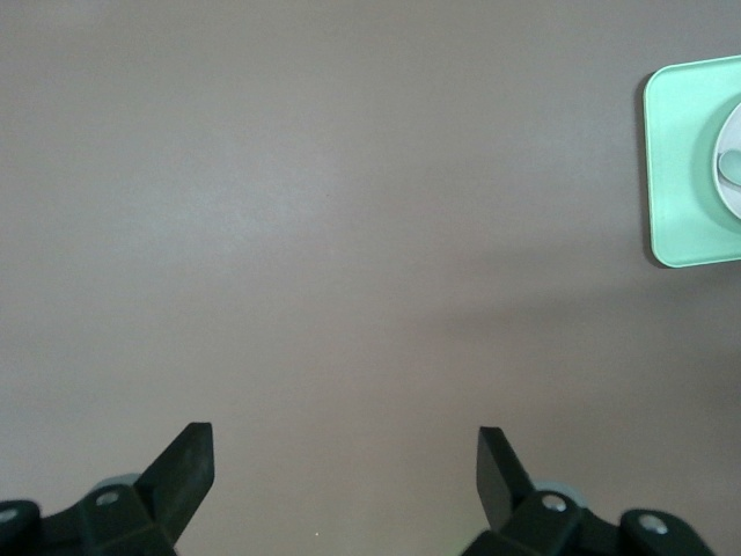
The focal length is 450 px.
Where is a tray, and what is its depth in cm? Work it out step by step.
Location: (682, 174)
Opposite edges: (691, 63), (691, 265)
Size in pixels = 265 - 63 = 202 px
Physical size ≈ 26.9 cm
Distance from the camera = focal length * physical size / size in pixels = 450 * 26.9 / 202 = 59.9 cm
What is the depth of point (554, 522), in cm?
9.9
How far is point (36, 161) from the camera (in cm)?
62.0
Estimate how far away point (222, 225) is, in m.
0.63
